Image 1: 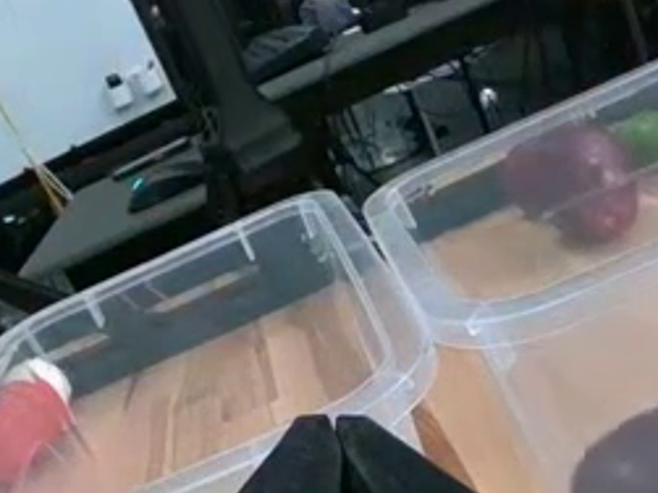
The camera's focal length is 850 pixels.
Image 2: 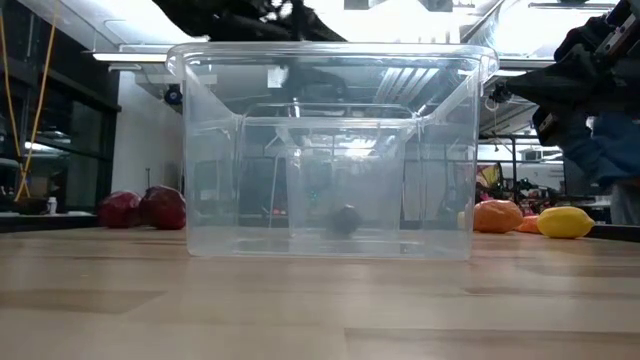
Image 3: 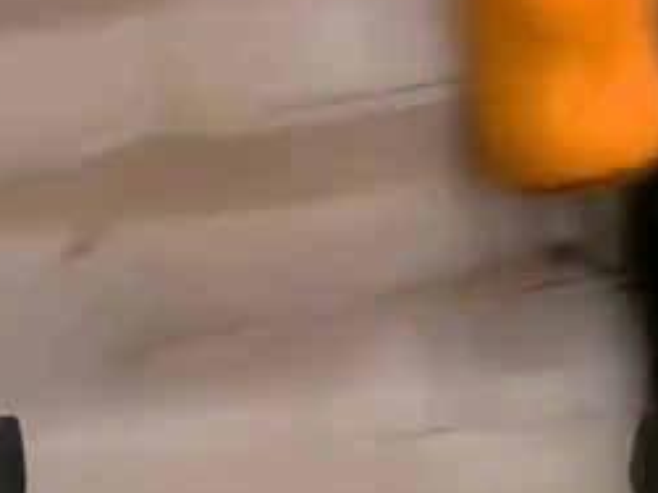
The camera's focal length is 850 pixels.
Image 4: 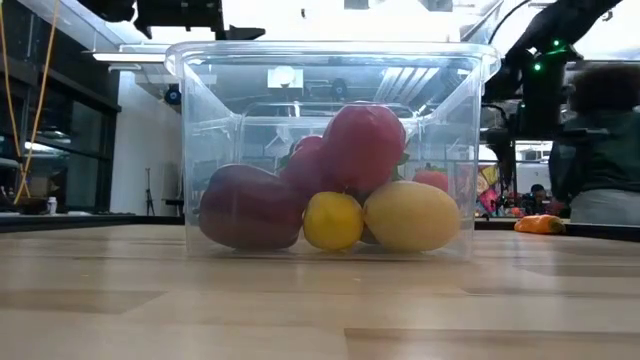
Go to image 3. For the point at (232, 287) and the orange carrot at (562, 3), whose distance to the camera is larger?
the point at (232, 287)
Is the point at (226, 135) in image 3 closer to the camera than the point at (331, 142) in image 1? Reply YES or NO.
YES
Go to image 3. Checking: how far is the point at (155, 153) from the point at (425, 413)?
approximately 8.6 centimeters
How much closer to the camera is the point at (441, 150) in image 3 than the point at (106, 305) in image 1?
23.3 centimeters
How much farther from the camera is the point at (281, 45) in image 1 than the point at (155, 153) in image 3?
104.0 centimeters
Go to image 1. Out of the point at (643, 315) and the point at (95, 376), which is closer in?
the point at (643, 315)
